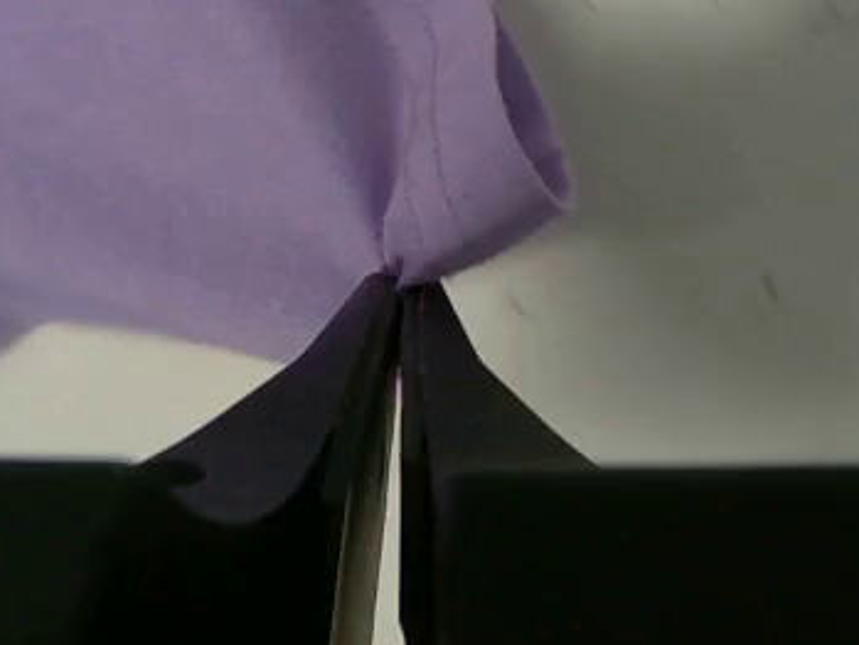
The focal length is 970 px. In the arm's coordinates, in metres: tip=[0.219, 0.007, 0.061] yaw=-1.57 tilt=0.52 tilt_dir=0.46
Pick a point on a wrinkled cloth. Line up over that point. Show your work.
Wrinkled cloth: at (75, 3)
Spot straight below the gripper: (426, 258)
Error right in the image: about -0.064 m
Error up in the image: about 0.038 m
Image right, in the arm's axes = (cos(yaw), sin(yaw)) = (cos(-1.57), sin(-1.57)) = (0.001, -1.000)
Image up, in the arm's axes = (-sin(yaw), cos(yaw)) = (1.000, 0.001)
Move = error right * image right + error up * image up = -0.064 * (0.001, -1.000) + 0.038 * (1.000, 0.001) = (0.038, 0.064) m
Target = tip + move = (0.219, 0.007) + (0.038, 0.064) = (0.257, 0.071) m
Length of the move = sqrt(0.038^2 + 0.064^2) = 0.074 m
Lined up already (within 0.02 m)? 0.074 >= 0.02, so no
